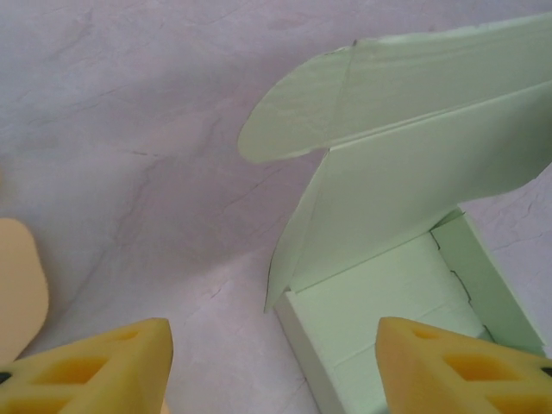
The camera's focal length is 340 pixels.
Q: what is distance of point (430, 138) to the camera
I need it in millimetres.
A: Approximately 144mm
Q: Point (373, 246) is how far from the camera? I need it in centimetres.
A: Approximately 23.3cm
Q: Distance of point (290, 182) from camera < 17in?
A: Yep
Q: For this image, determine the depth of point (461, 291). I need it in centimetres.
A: Approximately 26.7cm
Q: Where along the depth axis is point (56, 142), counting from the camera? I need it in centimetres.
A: Approximately 23.5cm
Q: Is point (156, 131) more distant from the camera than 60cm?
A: Nope
